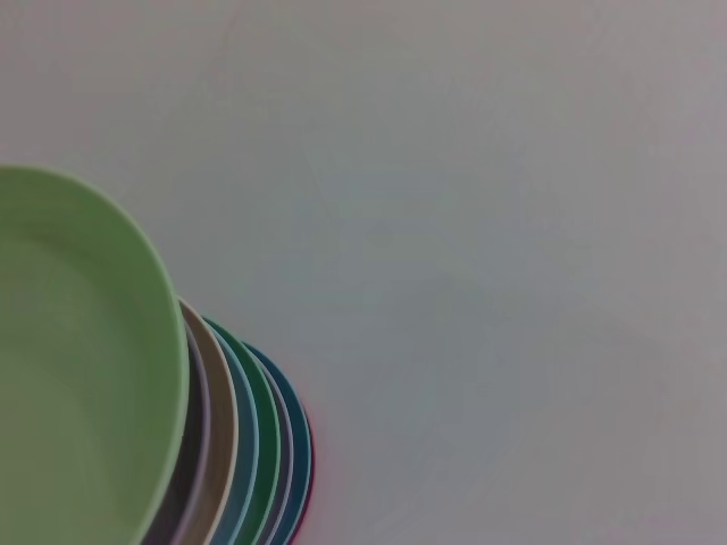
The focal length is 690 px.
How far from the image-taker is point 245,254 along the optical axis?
561 mm

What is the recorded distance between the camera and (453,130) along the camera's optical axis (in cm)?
56.6

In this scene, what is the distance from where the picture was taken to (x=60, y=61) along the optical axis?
61.6 centimetres

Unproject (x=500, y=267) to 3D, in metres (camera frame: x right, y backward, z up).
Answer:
(0.101, -0.536, 0.005)

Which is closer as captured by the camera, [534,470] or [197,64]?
[534,470]

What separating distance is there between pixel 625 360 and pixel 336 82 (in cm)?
32.1

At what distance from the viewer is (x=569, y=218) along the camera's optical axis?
0.538 metres

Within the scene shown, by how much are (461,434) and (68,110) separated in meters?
0.429

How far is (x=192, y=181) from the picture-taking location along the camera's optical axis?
1.910 feet

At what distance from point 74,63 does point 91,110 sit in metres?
0.051

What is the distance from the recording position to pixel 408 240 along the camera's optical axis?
54.9cm

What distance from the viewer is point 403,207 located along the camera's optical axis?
21.90 inches

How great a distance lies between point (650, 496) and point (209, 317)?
345 millimetres

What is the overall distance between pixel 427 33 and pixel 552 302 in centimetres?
24.9

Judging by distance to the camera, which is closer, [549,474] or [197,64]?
[549,474]

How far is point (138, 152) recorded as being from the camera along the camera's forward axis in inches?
23.27

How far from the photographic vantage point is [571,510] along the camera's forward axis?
46.4 centimetres

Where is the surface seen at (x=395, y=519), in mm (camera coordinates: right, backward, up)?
(17, -482, -171)

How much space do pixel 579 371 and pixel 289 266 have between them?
9.31 inches

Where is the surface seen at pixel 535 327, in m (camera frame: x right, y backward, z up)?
(0.124, -0.520, -0.040)
